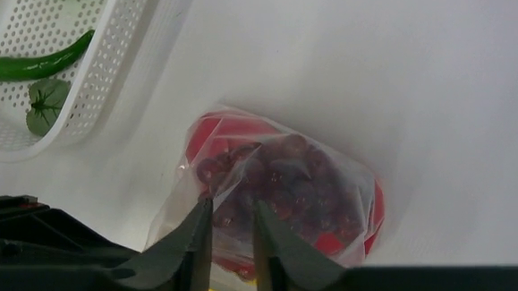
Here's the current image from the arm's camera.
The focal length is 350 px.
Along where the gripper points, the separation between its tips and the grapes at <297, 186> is 53 mm.
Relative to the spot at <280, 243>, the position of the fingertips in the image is higher.
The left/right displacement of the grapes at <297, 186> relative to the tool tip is 42 mm right.
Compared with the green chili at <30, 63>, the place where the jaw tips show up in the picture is lower.
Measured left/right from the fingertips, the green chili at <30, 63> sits 244 mm left.
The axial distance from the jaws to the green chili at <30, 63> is 279 mm.
